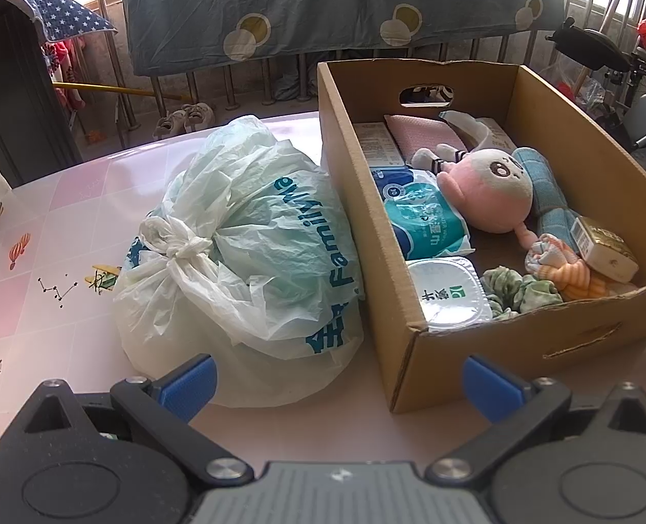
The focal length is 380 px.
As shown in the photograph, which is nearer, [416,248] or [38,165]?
[416,248]

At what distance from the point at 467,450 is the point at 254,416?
0.767 ft

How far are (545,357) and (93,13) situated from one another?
108.8cm

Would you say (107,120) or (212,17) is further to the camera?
(107,120)

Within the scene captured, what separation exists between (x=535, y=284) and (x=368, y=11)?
51.99 inches

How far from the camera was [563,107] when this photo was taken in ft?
1.212

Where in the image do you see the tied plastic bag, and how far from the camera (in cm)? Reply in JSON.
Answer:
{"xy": [245, 257], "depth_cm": 27.1}

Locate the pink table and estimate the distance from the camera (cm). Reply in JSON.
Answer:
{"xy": [29, 277], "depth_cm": 38.4}

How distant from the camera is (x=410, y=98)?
0.491 m

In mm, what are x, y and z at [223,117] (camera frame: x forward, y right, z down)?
(1426, -402, -582)

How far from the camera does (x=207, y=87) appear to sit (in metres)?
1.424

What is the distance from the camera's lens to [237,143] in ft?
1.020

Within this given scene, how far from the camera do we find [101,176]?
1.628 feet

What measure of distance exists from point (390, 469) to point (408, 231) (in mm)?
275

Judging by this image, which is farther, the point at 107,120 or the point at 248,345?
the point at 107,120

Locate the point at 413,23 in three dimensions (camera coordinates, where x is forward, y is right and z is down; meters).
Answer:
(1.241, 0.339, -0.927)

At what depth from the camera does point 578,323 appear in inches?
7.92

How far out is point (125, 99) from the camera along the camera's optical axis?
1.340m

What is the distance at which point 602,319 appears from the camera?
20.6 centimetres
